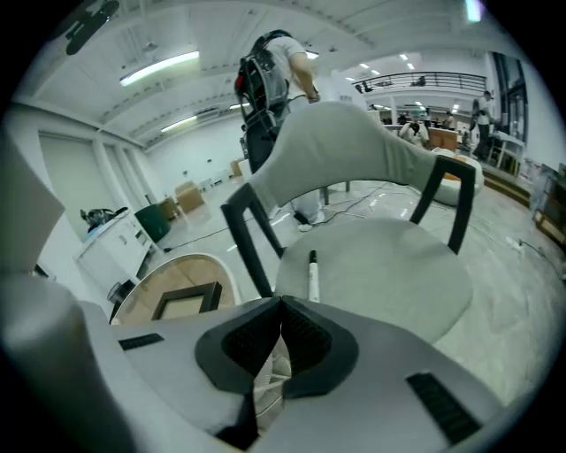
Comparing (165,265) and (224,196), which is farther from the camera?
(224,196)

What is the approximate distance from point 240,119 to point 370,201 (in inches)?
250.89

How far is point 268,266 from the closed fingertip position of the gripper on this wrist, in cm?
82.7

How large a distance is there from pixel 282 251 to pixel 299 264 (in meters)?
0.111

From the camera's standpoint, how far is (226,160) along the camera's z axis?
5.198 metres

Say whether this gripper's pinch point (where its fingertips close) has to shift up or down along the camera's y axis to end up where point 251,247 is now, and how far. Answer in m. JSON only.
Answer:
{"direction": "up", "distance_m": 0.024}

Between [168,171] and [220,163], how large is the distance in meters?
2.183

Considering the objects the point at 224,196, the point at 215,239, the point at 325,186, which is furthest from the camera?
the point at 224,196

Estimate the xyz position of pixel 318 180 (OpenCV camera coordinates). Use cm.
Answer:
(11.6, -16.3, 40.7)

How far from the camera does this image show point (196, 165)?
15.136 feet

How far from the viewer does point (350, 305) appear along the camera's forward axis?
0.192 metres

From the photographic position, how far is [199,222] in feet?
6.667

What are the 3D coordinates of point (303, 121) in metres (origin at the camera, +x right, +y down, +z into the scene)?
(0.063, -0.326, 0.332)

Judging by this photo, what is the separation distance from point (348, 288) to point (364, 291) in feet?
0.100

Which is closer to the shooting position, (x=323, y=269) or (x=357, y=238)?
(x=323, y=269)

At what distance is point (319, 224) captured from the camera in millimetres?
1137

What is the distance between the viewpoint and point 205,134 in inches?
168.71

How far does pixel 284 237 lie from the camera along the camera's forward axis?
1119mm

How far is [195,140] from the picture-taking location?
13.710ft

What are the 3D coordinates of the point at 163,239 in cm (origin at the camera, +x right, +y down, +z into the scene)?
(-220.8, 16.2, 197.7)

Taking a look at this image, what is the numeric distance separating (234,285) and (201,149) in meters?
6.298

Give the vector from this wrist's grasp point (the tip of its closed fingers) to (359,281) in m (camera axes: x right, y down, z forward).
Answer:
(0.151, 0.043, 0.115)

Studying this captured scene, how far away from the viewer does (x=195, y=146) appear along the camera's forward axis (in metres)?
4.278

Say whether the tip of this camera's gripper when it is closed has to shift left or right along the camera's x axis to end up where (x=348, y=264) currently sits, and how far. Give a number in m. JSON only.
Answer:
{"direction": "right", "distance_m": 0.146}

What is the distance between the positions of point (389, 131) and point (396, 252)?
35.5 cm

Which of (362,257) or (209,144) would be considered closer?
(362,257)

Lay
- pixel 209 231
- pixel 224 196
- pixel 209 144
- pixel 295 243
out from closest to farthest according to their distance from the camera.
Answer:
pixel 295 243 → pixel 209 231 → pixel 224 196 → pixel 209 144
